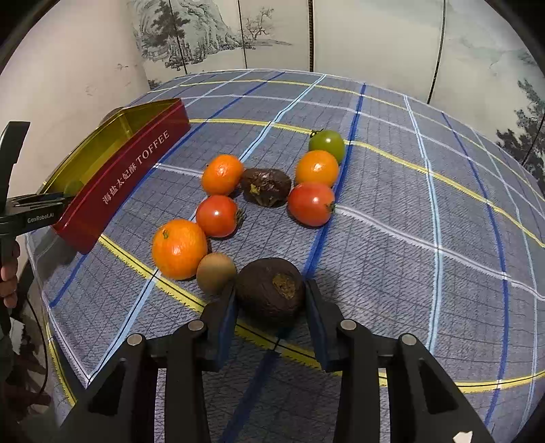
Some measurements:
The real-world distance between the spot at (x=133, y=148) and the spot at (x=146, y=317) is approximately 7 inches.
The real-world distance between the spot at (x=99, y=233) and the spot at (x=278, y=63) is approximately 40 inches.
The real-world distance between the spot at (x=298, y=127) and the spot at (x=174, y=137) is approximately 7 inches.
In this image, the depth of the spot at (x=99, y=233) is roughly 7 inches.
From the lens, the spot at (x=174, y=137) is about 9 inches away.
In this photo, of the spot at (x=301, y=52) and the spot at (x=146, y=317), the one closer to the camera is the spot at (x=146, y=317).
Looking at the spot at (x=298, y=127) and the spot at (x=133, y=148), the one further back is the spot at (x=298, y=127).
